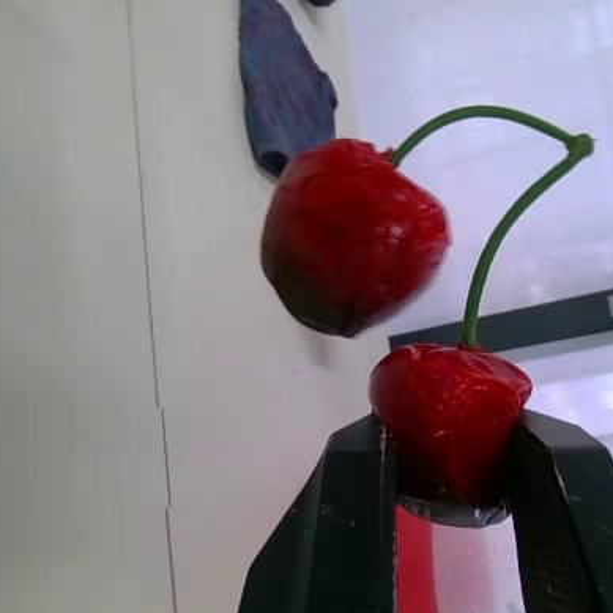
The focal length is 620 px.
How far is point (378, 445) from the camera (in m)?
0.083
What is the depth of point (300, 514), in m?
0.074
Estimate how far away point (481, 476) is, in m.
0.089
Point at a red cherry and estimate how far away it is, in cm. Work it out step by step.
Pixel: (355, 237)
Endpoints: (282, 175), (407, 300)
Apparent size = √((407 - 282)² + (300 - 175)²) = 177 px
Actual size ≈ 2.6 cm
Distance from the camera = focal length × actual size / apparent size = 620 × 2.6 / 177 = 9.1 cm
